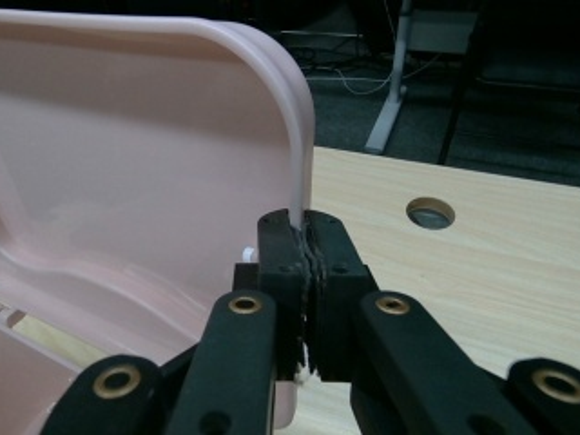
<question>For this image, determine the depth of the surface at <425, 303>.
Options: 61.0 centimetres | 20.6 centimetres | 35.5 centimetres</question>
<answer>35.5 centimetres</answer>
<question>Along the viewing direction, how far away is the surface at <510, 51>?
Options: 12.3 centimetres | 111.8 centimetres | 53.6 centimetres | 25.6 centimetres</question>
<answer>111.8 centimetres</answer>
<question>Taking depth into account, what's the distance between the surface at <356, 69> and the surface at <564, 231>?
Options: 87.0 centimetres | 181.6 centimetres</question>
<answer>181.6 centimetres</answer>
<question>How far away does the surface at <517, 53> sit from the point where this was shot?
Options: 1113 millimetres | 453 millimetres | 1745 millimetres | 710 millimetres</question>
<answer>1113 millimetres</answer>
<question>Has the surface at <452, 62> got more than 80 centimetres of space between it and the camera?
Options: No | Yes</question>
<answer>Yes</answer>
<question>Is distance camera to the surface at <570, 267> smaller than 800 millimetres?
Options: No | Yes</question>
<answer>Yes</answer>
